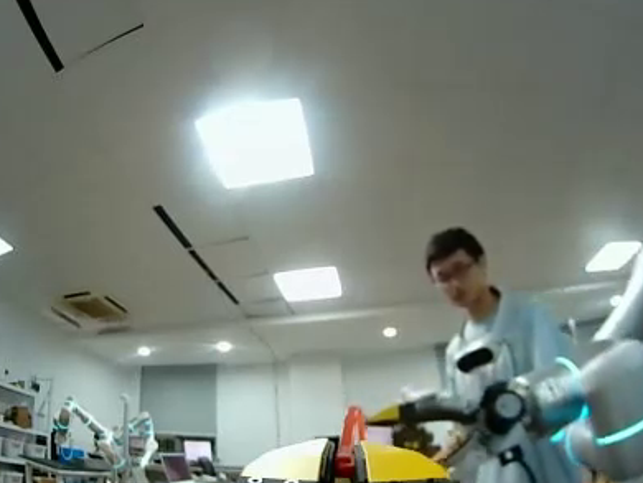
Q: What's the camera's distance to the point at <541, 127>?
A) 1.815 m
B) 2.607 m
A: A) 1.815 m
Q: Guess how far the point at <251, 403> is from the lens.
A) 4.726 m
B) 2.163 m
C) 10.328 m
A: A) 4.726 m
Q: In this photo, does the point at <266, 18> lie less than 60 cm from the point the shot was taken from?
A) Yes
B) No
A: B) No
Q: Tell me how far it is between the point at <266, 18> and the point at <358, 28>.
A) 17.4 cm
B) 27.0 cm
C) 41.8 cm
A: C) 41.8 cm
